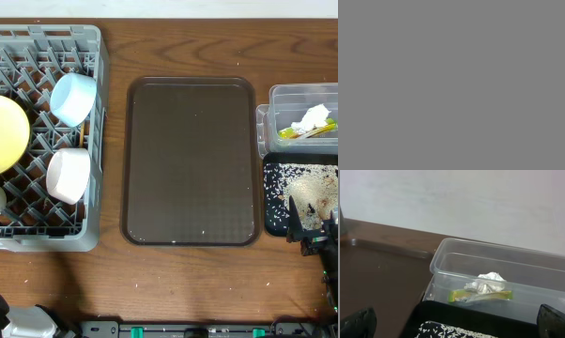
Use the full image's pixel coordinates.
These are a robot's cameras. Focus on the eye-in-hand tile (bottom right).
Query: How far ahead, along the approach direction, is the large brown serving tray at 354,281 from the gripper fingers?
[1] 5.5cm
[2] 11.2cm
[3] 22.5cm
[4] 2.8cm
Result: [3]
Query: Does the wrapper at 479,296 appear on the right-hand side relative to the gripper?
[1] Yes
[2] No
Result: [1]
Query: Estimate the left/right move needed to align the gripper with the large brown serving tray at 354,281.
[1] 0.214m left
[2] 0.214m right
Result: [1]
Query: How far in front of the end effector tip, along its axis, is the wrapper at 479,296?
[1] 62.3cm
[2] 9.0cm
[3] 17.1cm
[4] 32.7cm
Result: [3]
